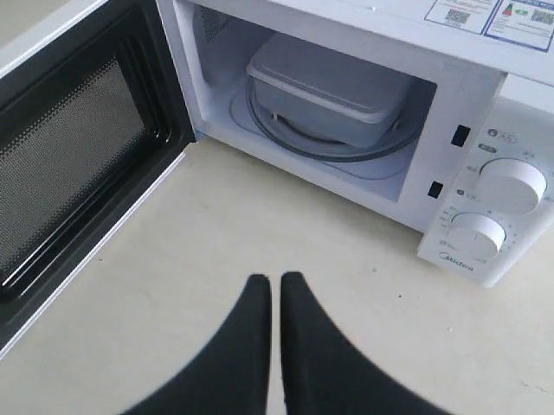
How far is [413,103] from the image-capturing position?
1.762 feet

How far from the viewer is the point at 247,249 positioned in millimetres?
517

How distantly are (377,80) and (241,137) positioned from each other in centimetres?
18.4

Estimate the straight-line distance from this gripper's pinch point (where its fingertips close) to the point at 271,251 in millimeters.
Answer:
396

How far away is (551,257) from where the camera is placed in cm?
49.1

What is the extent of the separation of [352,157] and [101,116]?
286mm

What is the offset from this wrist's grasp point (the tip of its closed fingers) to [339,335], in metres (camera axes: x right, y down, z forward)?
(0.013, -0.004, -0.037)

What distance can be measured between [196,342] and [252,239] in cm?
13.4

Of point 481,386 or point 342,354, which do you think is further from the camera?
point 481,386

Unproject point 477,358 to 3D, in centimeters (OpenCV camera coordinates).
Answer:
(20.2, 17.0, 43.2)

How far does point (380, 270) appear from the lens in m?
0.492

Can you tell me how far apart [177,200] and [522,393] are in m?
0.435

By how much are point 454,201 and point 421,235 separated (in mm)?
142

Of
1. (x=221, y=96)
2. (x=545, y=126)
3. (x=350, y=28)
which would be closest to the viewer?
(x=545, y=126)

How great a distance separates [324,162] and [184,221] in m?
0.191

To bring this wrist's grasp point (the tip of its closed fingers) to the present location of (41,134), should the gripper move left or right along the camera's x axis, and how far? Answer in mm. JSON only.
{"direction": "left", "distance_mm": 210}

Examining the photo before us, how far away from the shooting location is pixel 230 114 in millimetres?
575

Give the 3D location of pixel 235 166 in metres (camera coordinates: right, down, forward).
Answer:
(-0.056, -0.032, 0.593)

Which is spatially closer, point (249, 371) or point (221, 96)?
point (249, 371)

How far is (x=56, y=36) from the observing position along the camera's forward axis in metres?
0.349

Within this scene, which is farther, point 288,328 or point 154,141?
point 154,141

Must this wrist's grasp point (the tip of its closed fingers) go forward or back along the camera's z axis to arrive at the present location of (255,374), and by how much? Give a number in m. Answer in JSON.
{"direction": "back", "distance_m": 0.050}

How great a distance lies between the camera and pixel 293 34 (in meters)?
0.380

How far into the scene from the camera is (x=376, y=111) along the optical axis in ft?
1.522

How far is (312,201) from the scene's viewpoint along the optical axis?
1.814 ft

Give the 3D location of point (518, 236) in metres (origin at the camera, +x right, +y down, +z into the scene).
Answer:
(0.210, 0.041, 0.370)

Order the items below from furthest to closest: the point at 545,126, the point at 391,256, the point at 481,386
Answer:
the point at 391,256 > the point at 481,386 > the point at 545,126
